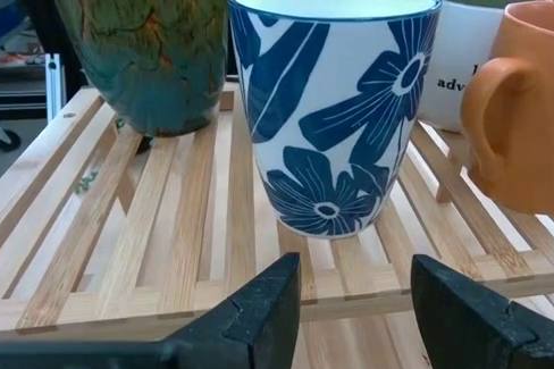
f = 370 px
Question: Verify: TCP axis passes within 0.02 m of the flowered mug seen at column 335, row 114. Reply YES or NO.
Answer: NO

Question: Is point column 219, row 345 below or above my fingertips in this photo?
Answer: below

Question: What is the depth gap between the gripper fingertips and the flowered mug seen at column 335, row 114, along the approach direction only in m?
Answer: 0.048

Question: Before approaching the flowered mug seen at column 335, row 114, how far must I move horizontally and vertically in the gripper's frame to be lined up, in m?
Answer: left: 0.004 and up: 0.039

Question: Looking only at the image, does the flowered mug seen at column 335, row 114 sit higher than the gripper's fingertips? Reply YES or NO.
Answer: YES

